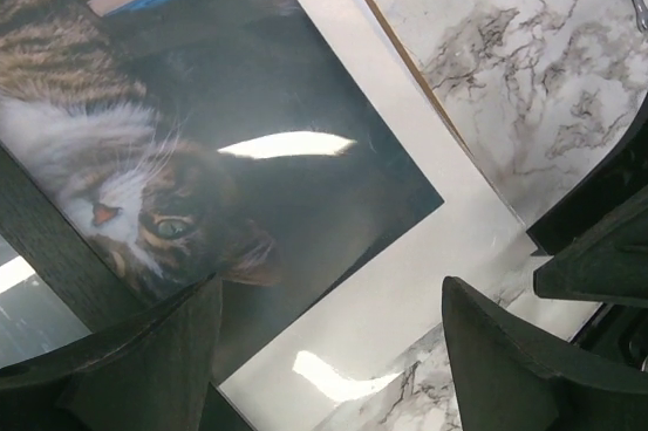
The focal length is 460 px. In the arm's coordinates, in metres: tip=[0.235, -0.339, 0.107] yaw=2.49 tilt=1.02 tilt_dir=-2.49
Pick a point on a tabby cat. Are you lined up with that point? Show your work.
Tabby cat: pixel (154, 200)
Spot straight below the gripper: (265, 281)
Gap right in the image ≈ -0.054 m
Gap up in the image ≈ 0.037 m
Image right, in the arm's axes = (cos(yaw), sin(yaw)) = (cos(2.49), sin(2.49)) = (-0.795, 0.606)
Image up, in the arm's axes = (-sin(yaw), cos(yaw)) = (-0.606, -0.795)
Move = gap right * image right + gap up * image up = -0.054 * (-0.795, 0.606) + 0.037 * (-0.606, -0.795) = (0.021, -0.062) m
Target = tip + move = (0.235, -0.339) + (0.021, -0.062) = (0.256, -0.401) m
Distance to move = sqrt(0.021^2 + (-0.062)^2) = 0.065 m
Lined up (within 0.02 m)? 0.065 >= 0.02, so no
